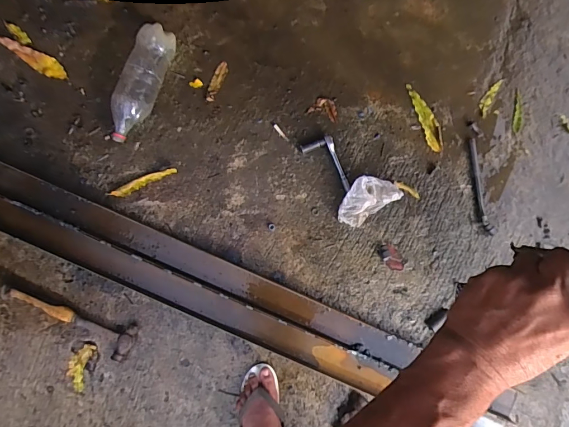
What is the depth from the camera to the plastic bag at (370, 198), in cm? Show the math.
Edge pixels: (338, 220), (393, 183)
True size across the view ≈ 16.9 cm
Apparent size = √((393 - 338)² + (220 - 183)²) = 66 px
Focal length ≈ 370 px
Distance from the camera = focal length × true size / apparent size = 370 × 16.9 / 66 = 94.7 cm
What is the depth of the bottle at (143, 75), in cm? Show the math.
Edge pixels: (161, 24), (114, 141)
True size across the view ≈ 30.3 cm
Apparent size = √((161 - 114)² + (141 - 24)²) = 126 px
Distance from the camera = focal length × true size / apparent size = 370 × 30.3 / 126 = 89.0 cm
